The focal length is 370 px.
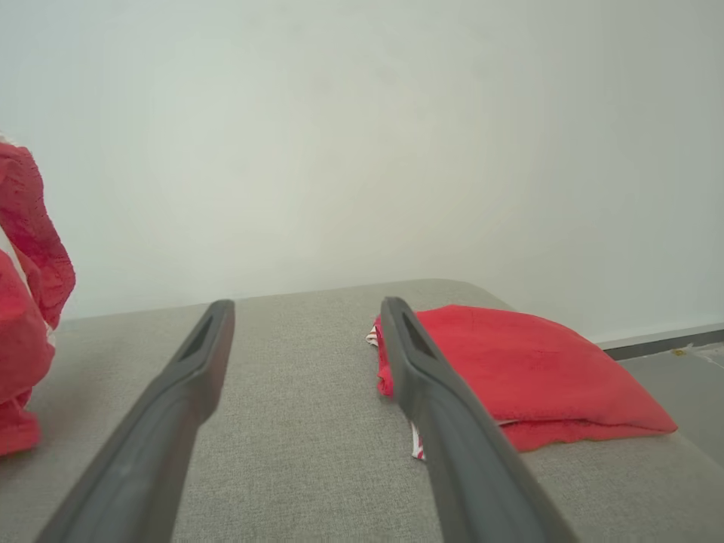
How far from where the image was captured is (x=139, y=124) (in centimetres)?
54.8

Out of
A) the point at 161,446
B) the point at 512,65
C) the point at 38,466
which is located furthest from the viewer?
the point at 512,65

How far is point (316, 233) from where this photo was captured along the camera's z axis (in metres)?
0.661

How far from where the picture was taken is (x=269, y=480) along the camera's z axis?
0.233m

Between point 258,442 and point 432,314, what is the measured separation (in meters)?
0.197

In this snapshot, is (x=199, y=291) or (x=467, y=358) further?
(x=199, y=291)

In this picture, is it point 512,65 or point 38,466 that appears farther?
point 512,65

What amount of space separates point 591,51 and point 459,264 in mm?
408

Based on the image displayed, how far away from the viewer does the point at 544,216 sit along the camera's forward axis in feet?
2.453

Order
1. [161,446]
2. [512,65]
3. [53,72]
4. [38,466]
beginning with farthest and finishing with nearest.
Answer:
[512,65] → [53,72] → [38,466] → [161,446]

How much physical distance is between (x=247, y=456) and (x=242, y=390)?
0.237 ft

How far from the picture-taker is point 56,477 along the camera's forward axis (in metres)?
0.221

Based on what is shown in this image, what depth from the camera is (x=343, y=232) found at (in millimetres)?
672

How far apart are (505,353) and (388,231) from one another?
15.83 inches

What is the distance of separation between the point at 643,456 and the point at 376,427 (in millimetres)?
193

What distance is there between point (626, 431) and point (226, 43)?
2.158ft

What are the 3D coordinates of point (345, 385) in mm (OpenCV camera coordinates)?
(-15, 102, 323)

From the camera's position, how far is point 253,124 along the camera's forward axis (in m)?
0.585

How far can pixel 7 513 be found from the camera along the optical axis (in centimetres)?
19.5

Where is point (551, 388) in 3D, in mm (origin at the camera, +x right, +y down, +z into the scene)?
(148, 91, 297)

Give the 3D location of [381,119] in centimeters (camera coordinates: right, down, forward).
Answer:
(3.0, -24.6, 62.8)

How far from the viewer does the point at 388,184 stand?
2.174ft

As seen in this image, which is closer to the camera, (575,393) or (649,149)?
(575,393)
